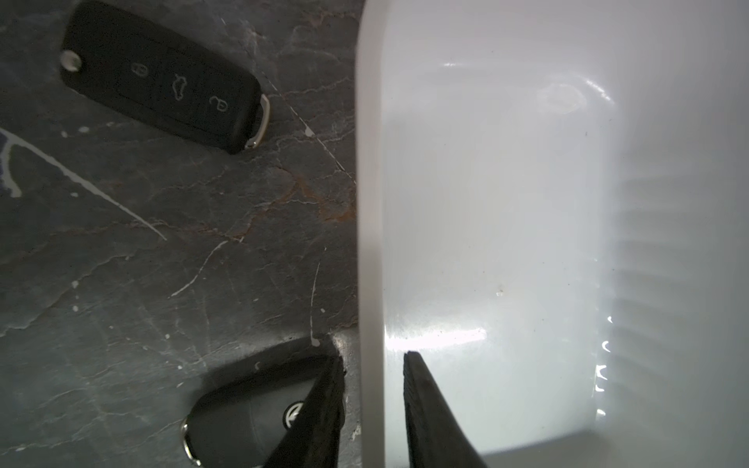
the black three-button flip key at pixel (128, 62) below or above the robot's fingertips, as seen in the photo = Above.
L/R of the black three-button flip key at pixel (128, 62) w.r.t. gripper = Left.
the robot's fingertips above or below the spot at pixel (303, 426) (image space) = Above.
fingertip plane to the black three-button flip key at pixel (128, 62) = 47 millimetres.
